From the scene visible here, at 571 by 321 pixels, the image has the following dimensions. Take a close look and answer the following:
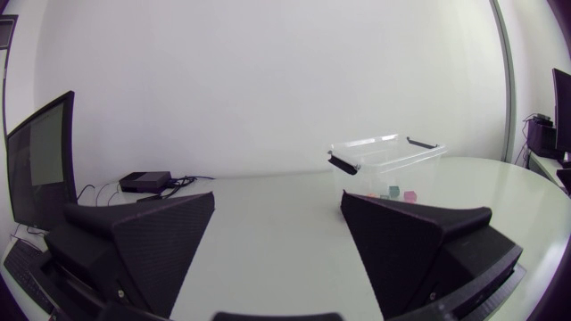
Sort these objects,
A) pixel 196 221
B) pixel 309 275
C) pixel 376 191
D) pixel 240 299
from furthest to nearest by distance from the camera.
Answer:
pixel 376 191
pixel 309 275
pixel 240 299
pixel 196 221

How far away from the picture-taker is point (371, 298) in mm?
227

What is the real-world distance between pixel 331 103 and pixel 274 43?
0.317 m

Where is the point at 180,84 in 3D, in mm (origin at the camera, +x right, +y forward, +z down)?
(-399, 743, -253)

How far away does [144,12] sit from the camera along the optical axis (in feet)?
2.168

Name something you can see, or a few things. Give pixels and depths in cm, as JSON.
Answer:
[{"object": "bricks", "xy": [392, 193], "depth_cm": 37.0}, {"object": "container", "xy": [384, 152], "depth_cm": 52.9}]

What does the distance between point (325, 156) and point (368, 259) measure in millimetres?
729

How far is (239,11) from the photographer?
0.664 meters

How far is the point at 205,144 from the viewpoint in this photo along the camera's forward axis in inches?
31.45

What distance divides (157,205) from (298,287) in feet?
1.050

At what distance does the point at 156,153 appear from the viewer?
0.821 m

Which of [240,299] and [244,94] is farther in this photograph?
[244,94]

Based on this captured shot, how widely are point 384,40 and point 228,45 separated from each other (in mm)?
630

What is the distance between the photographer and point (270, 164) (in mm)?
803

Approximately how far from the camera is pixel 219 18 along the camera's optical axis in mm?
673

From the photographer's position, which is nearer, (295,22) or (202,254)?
(202,254)

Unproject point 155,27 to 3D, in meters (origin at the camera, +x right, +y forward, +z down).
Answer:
(-0.553, 0.683, -0.539)

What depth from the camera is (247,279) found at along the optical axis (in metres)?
0.307
